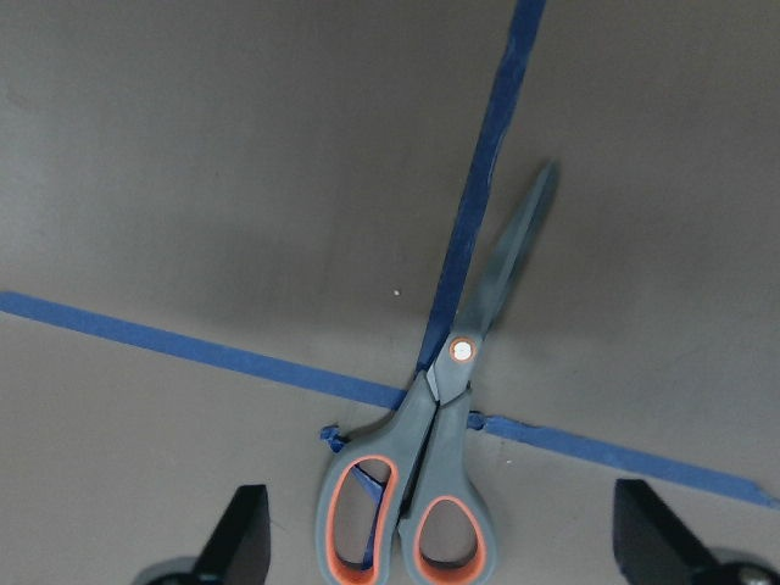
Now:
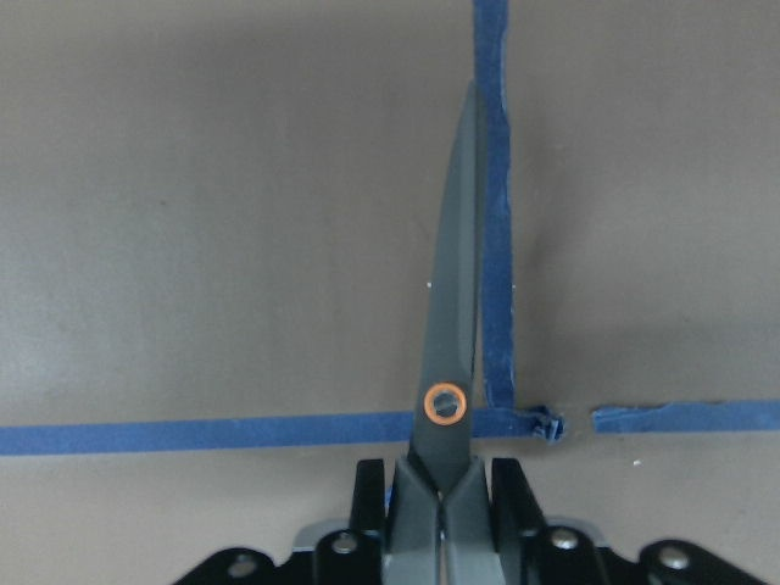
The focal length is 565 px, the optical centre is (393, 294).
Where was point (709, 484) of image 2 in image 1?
[557, 493]
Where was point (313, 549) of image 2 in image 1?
on the gripper
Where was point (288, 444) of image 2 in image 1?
[258, 375]
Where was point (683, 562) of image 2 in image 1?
on the gripper
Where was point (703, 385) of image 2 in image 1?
[574, 421]
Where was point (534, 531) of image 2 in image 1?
on the gripper
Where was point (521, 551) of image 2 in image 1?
on the gripper
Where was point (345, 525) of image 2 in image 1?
on the gripper
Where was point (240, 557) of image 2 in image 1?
on the gripper
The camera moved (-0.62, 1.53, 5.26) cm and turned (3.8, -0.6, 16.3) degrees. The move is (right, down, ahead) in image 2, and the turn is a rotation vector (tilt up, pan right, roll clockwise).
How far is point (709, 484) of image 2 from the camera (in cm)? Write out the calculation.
Match in image 1: (557, 493)
Lens distortion: small
With the camera's turn undone = (557, 493) rotated by (-3.8, 0.6, -16.3) degrees = (623, 479)
Parallax in x = 623 − 709 = -86 px
Pixels from centre = 623 − 393 = 230 px
Depth = (focal length × move right − pixels from centre × move ahead) / parallax = (565 × (-0.62) − 230 × 5.26) / (-86) = (-350.3 − 1209.8) / (-86) = -1560.1 / (-86) = 18.1 cm
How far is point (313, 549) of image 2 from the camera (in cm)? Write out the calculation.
Match in image 1: it moves with the camera, so can't triangulate
Estimated depth ≈ 11.6 cm
